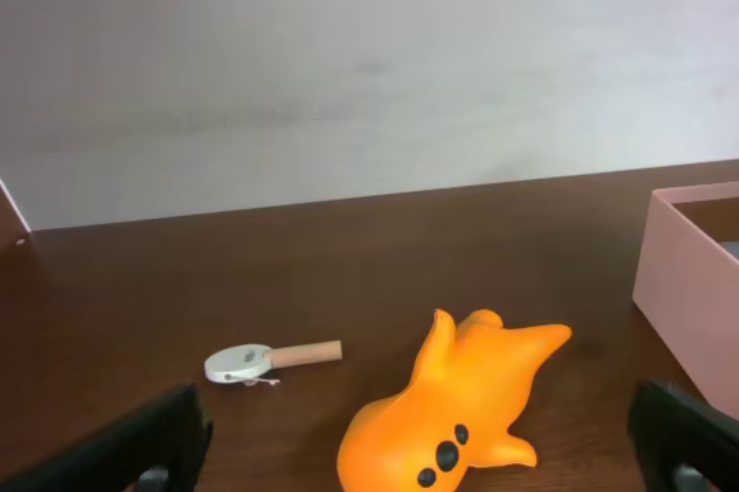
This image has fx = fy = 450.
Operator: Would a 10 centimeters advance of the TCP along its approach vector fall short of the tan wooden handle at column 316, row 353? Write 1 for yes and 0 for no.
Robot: 1
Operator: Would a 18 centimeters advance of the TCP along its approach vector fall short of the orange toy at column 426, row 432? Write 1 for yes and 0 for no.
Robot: 0
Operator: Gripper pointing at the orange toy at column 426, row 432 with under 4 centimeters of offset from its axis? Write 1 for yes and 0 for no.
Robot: 0
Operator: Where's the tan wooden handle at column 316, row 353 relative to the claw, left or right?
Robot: left
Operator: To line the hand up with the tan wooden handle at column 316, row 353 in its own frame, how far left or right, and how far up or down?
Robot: 8.1 centimeters to the left, 15.1 centimeters down
